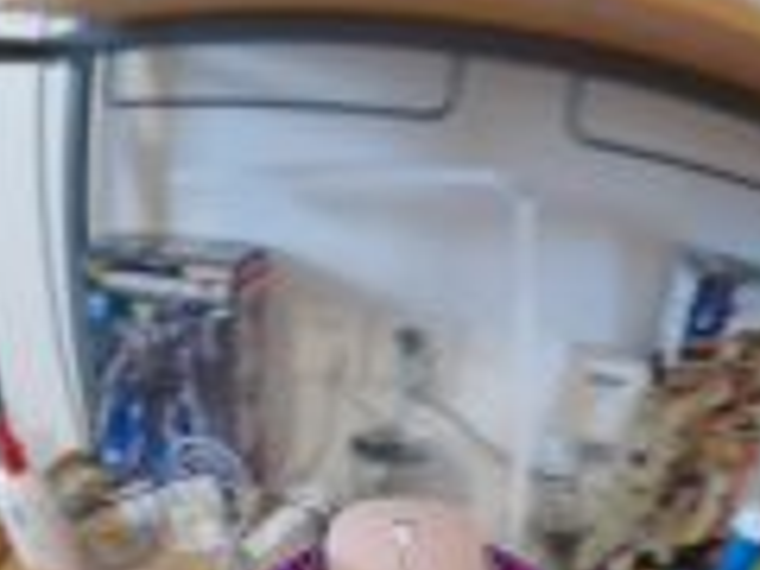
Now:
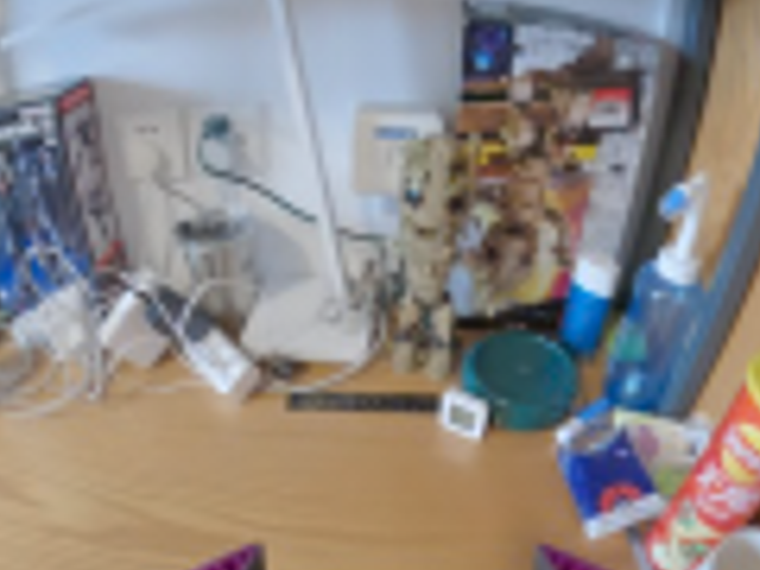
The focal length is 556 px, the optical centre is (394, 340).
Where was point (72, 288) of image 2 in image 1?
[210, 479]
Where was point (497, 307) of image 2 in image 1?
[656, 549]
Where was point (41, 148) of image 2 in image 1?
[205, 318]
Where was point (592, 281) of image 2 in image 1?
[752, 528]
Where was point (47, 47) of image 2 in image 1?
[226, 198]
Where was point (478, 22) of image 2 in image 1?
[708, 281]
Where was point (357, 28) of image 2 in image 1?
[575, 261]
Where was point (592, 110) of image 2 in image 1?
out of view
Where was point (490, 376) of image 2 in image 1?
out of view
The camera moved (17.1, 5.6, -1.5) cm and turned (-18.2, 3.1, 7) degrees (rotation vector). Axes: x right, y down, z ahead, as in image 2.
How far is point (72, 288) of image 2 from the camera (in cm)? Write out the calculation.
In image 1: (210, 479)
Lens distortion: too large to triangulate
Depth ≈ 61.4 cm
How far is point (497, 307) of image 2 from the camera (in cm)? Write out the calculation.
In image 1: (656, 549)
Lens distortion: too large to triangulate
Depth ≈ 63.6 cm
